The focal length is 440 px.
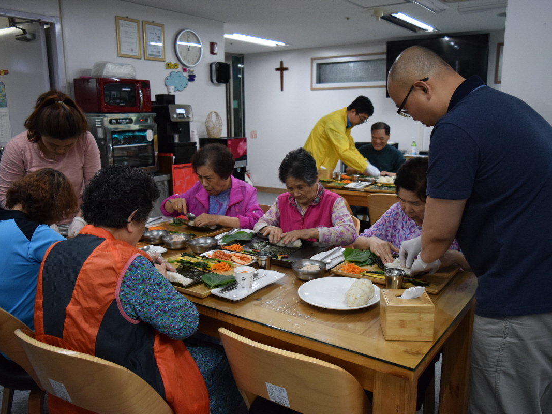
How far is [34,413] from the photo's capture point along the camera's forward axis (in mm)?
1631

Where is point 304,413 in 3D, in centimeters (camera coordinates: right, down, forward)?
(8, 58, 123)

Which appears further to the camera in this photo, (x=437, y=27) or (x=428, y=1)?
(x=437, y=27)

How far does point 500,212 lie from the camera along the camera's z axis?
125 centimetres

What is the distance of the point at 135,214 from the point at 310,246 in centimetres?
99

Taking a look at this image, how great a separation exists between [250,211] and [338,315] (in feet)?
4.73

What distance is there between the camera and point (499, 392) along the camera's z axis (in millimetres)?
1333

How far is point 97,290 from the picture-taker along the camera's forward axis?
123 cm

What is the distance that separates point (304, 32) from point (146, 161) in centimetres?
334

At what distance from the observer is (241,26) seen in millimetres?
6030

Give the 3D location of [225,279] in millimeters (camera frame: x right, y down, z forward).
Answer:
(-195, 279, 1674)

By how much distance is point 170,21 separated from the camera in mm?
5189

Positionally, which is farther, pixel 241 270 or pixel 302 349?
pixel 241 270

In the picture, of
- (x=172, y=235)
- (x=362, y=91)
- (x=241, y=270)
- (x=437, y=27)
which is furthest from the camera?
(x=362, y=91)

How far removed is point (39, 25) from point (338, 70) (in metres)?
5.01

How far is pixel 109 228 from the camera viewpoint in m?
1.40

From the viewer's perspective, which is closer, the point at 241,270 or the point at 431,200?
the point at 431,200

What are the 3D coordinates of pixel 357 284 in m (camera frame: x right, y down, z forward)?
(0.28, 0.27, 1.52)

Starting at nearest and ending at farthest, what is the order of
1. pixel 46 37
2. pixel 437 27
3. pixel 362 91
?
pixel 46 37 → pixel 437 27 → pixel 362 91

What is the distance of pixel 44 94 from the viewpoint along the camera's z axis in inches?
101

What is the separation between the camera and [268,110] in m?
8.49

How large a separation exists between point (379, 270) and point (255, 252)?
58 centimetres

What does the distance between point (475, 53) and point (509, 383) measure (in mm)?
6207
